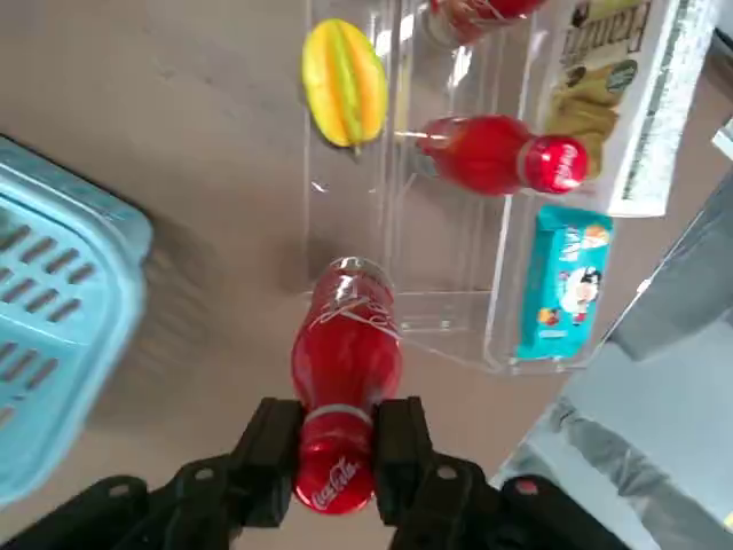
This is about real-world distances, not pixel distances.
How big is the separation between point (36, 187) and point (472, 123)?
10.46 inches

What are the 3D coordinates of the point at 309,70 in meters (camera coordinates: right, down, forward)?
(-0.051, -0.177, 0.372)

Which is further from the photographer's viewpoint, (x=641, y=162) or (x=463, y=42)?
(x=463, y=42)

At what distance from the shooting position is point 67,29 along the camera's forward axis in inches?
14.67

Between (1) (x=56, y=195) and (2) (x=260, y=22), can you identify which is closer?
(1) (x=56, y=195)

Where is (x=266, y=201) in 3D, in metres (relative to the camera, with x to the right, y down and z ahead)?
(-0.104, -0.079, 0.445)

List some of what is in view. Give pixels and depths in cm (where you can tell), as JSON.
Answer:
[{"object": "rack", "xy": [446, 287], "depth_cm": 51.0}, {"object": "bottle", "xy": [344, 354]}]

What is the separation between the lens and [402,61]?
1.400 feet

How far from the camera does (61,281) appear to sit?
43.2 cm

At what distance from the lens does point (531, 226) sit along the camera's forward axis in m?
0.322

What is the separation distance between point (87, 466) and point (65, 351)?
15.4cm

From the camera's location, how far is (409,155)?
0.457 meters

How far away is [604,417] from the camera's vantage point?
140.1 cm

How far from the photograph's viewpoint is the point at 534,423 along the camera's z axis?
59.8 centimetres

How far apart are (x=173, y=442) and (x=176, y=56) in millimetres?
410

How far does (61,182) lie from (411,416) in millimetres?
418

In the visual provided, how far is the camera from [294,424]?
12.6cm

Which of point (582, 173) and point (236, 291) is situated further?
point (236, 291)
